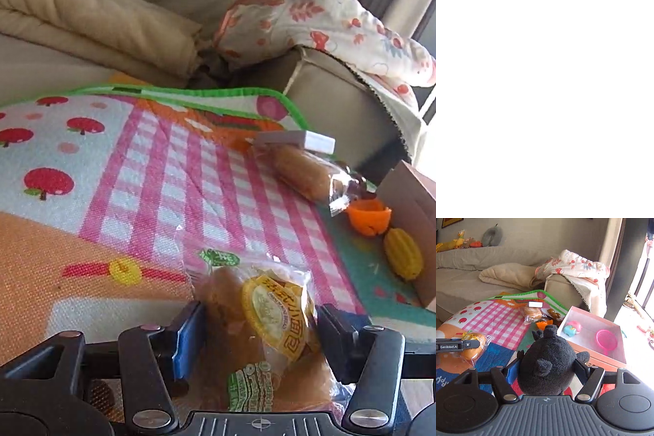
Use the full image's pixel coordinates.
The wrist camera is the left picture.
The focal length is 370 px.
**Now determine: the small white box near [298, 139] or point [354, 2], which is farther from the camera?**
Point [354, 2].

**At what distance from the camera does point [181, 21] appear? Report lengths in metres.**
Approximately 0.675 metres.

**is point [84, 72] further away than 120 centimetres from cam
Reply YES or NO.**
NO.

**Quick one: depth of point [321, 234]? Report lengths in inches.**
Approximately 12.1 inches.

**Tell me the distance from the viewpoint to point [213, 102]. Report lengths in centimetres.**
Approximately 45.6 centimetres.

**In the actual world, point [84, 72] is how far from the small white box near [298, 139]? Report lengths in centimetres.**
Approximately 40.5 centimetres.

